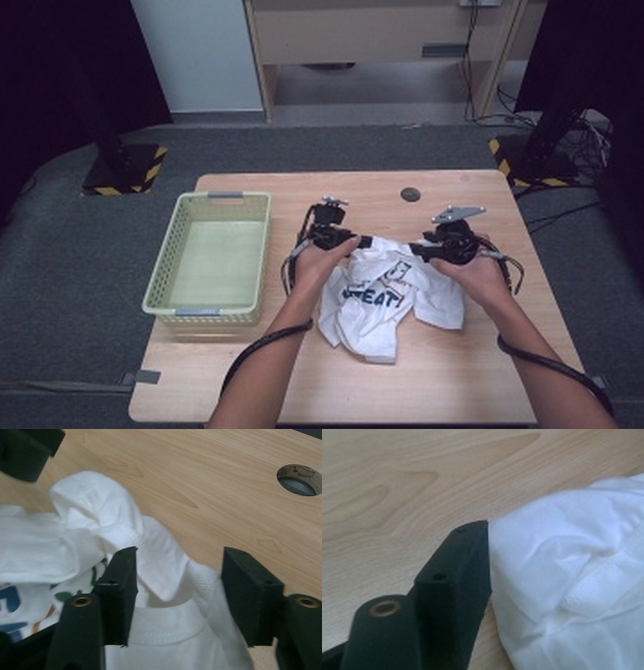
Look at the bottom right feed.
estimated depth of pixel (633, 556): 13.1 cm.
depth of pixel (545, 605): 12.5 cm.
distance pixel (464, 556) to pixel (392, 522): 9.3 cm.
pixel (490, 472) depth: 18.6 cm.
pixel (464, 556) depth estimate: 8.1 cm.
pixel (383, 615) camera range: 7.0 cm.
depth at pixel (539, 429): 20.5 cm.
